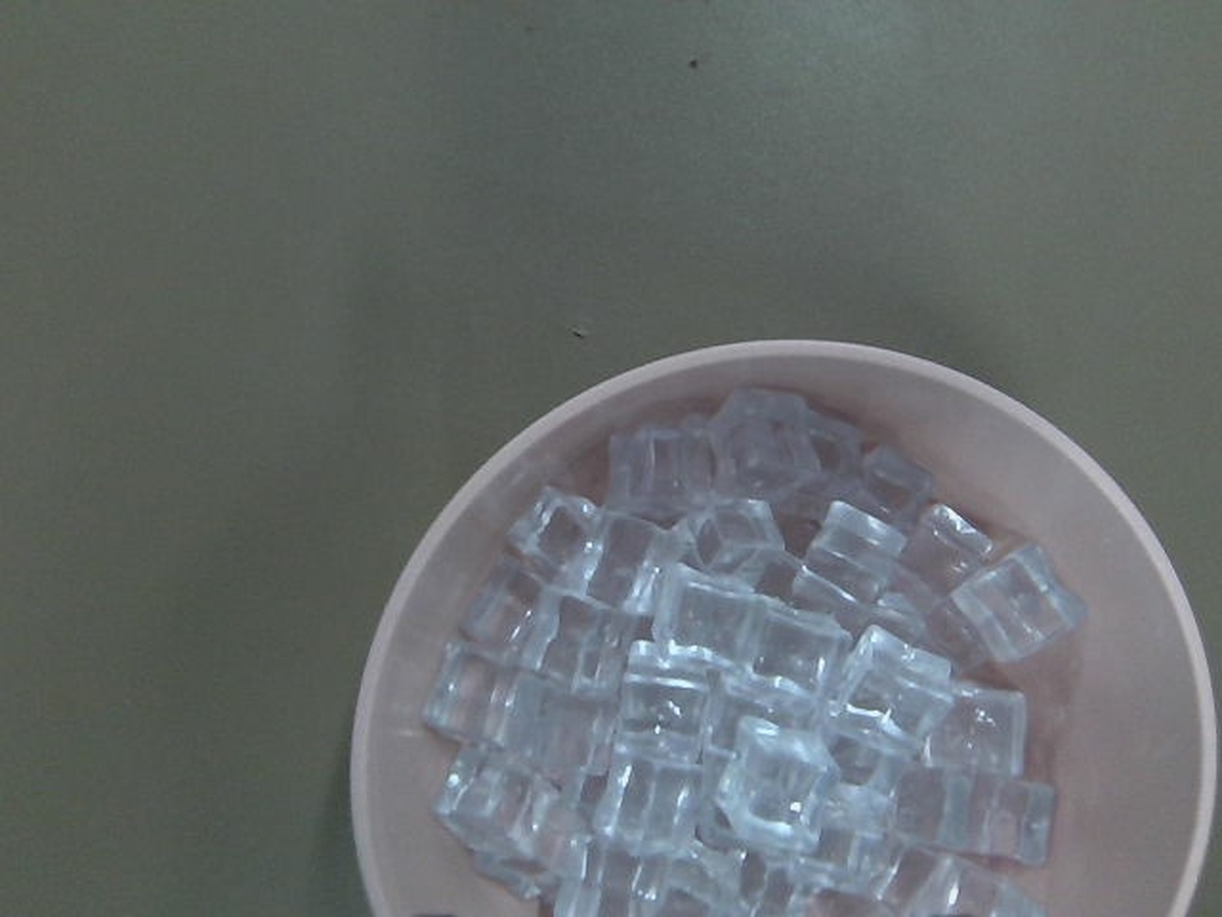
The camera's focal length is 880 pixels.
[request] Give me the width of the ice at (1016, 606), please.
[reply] Looks like 2.6 centimeters.
